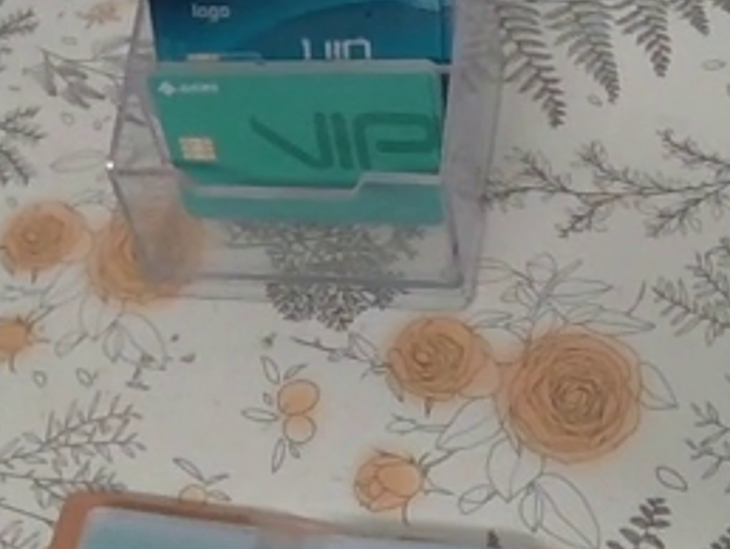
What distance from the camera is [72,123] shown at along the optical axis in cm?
40.5

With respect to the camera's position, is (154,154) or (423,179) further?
(154,154)

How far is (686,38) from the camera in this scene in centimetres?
36.2

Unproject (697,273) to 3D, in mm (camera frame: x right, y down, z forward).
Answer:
(97, 0, 323)

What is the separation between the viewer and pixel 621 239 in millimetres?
333

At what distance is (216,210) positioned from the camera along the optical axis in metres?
0.36

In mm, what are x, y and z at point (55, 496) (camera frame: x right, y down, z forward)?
(-94, 67, 337)

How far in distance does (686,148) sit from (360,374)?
4.80 inches

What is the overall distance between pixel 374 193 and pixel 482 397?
6.9cm

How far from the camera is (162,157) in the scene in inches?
15.15

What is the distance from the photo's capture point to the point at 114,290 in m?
0.37

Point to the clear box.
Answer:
(290, 230)

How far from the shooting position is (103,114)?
404mm

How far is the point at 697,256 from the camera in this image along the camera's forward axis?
0.33 m

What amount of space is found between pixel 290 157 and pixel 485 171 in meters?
0.06

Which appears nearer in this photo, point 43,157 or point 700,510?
point 700,510

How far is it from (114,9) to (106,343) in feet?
0.47

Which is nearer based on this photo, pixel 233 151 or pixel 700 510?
pixel 700 510
